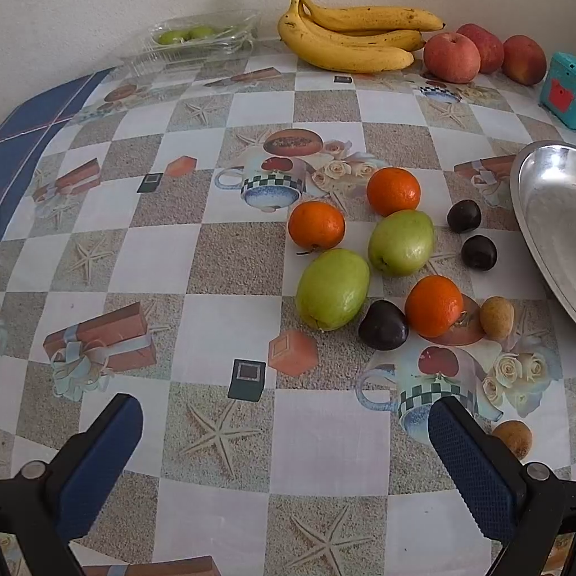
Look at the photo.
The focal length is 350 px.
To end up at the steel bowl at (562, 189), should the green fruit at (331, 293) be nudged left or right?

Right

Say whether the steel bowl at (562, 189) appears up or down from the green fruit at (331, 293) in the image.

Up

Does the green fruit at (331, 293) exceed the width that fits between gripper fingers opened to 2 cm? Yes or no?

Yes

